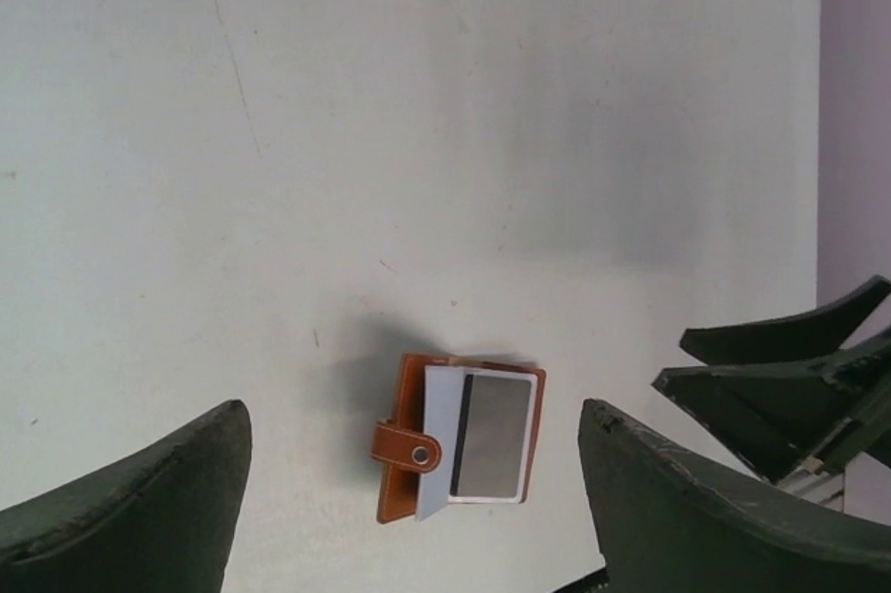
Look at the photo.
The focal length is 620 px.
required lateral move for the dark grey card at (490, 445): right
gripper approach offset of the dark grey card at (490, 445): 5.5 in
